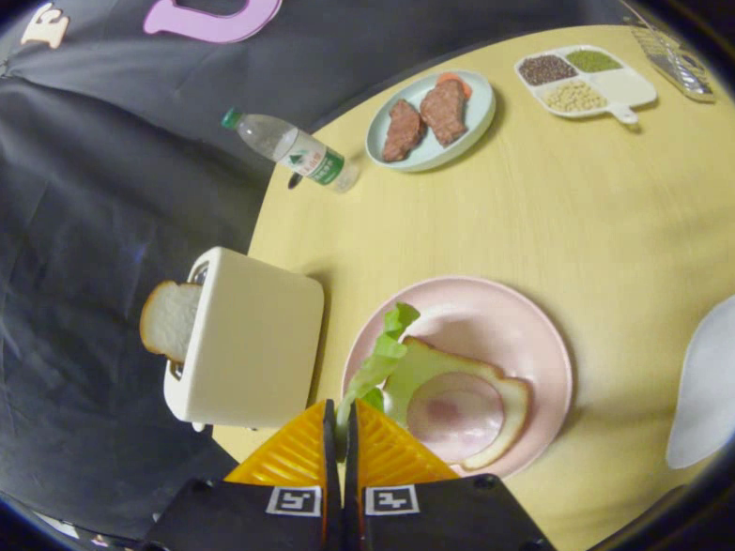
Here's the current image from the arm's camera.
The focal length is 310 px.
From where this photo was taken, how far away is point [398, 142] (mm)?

385 millimetres

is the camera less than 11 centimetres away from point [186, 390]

No

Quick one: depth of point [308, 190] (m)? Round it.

0.57 metres

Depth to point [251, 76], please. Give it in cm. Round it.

53 centimetres

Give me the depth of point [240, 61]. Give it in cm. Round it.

48 centimetres

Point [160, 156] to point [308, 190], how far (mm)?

489 millimetres

